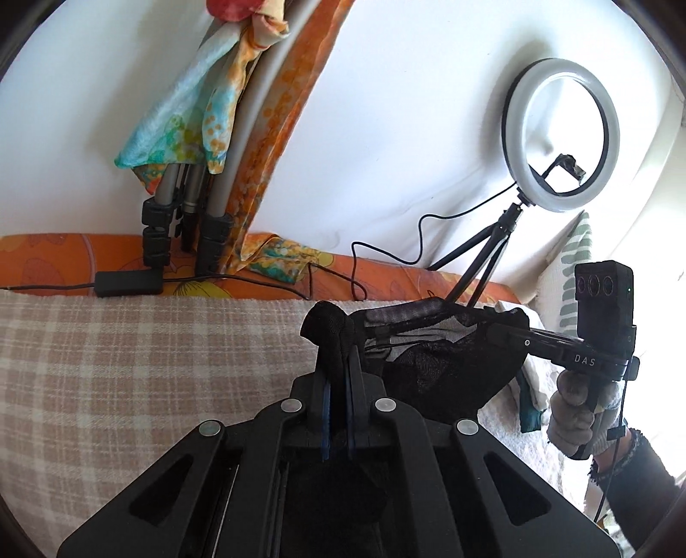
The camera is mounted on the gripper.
Work out whether the coloured scarf at pixel [184, 132] or the point at [472, 189] is the more distant one. Answer in a sentence.
Between the point at [472, 189] and the coloured scarf at pixel [184, 132], the one that lies farther from the camera is the point at [472, 189].

Where along the depth axis is the checked blanket at pixel [129, 352], counting from the camera? (Unit: m) A rough figure will do. Answer in a sentence.
The range from the camera to the checked blanket at pixel [129, 352] is 0.15 m.

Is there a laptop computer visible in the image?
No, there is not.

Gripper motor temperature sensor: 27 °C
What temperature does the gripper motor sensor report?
The gripper motor sensor reports a temperature of 27 °C.

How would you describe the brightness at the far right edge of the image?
The far right edge is very bright and appears overexposed.

How far away does the point at [461, 323] sit from the point where this was shot? (Unit: m) A rough figure will do. Answer in a sentence.
The distance between the camera and the point at [461, 323] comes out to 0.21 m.

What is the distance between the camera and the point at [360, 98]? (Unit: m) A rough figure will do. Answer in a sentence.
The depth of the point at [360, 98] is 0.20 m.

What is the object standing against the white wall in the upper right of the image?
It is a ring light mounted on a small black tripod.

